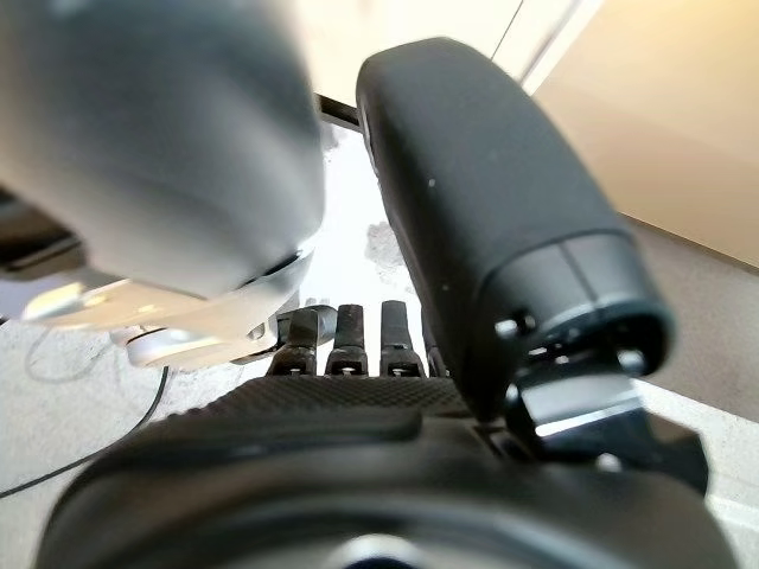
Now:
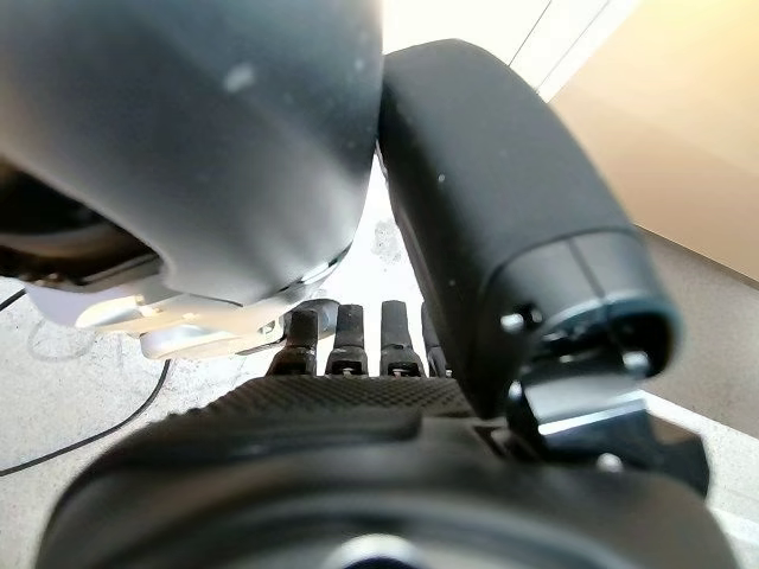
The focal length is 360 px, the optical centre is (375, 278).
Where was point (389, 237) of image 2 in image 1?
[383, 241]
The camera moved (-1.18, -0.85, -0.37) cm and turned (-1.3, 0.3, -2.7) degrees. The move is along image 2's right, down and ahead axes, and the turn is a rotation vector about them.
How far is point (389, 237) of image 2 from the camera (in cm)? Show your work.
Same point in image 1: (383, 241)
Lens distortion: small
With the camera's turn undone = (383, 241) rotated by (1.3, -0.3, 2.7) degrees = (383, 233)
Disparity in x = 383 - 389 = -6 px, too small to triangulate
Estimated depth: about 59.4 cm
